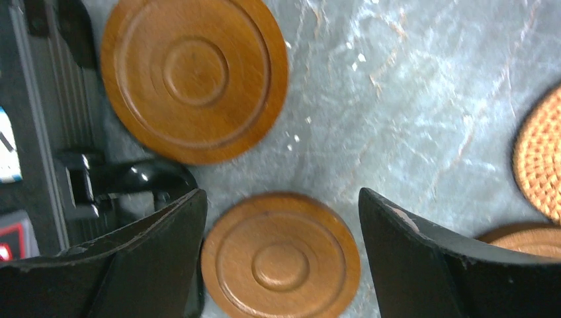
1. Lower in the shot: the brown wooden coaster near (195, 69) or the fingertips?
In the shot, the fingertips appear lower than the brown wooden coaster near (195, 69).
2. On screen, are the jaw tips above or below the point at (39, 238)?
The jaw tips appear above the point at (39, 238) in the image.
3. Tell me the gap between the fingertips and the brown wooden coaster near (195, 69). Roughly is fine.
Close to 0.09 m.
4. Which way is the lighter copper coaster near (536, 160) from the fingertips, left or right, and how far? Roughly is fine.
I'd say 0.15 m to the right.
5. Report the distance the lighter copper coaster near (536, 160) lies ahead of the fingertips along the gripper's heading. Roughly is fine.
0.03 m along the approach axis.
